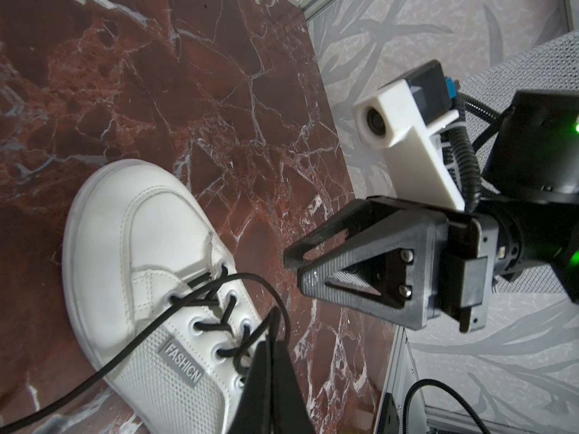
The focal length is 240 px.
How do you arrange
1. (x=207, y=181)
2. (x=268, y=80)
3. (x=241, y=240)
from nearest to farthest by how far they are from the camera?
(x=207, y=181)
(x=241, y=240)
(x=268, y=80)

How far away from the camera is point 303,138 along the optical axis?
1.314 feet

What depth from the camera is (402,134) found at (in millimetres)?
152

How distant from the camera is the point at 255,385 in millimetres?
70

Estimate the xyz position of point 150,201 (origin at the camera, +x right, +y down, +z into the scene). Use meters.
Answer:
(-0.080, -0.008, 0.134)

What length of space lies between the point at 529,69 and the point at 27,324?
0.65 metres

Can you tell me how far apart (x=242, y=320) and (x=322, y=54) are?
1.958 ft

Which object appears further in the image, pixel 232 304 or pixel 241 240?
pixel 241 240

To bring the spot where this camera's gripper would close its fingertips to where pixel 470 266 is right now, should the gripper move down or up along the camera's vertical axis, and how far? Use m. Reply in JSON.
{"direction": "up", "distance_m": 0.026}

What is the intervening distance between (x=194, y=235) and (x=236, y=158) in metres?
0.13

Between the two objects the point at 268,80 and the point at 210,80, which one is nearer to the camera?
the point at 210,80

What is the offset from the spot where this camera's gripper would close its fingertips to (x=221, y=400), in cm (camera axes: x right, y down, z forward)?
(-3.0, 4.4, 3.9)

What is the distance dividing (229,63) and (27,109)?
0.667 ft

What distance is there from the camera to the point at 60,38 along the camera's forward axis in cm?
14.8

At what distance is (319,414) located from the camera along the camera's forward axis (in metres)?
0.31

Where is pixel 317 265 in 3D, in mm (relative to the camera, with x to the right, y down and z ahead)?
(16, 27, 148)

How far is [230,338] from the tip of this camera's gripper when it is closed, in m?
0.06

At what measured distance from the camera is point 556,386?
568 mm

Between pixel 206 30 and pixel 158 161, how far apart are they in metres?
0.16

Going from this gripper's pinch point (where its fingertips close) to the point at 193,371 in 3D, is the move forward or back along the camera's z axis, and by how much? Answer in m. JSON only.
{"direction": "forward", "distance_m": 0.035}

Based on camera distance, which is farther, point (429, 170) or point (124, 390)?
point (429, 170)

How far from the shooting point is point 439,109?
0.15 meters

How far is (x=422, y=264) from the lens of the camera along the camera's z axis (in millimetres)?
148

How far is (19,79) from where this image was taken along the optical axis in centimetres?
12.8

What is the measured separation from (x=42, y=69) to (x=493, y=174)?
0.31m

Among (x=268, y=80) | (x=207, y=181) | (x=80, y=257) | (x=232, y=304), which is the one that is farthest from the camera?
(x=268, y=80)

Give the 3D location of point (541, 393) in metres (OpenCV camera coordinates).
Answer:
(0.557, 0.366, 0.585)
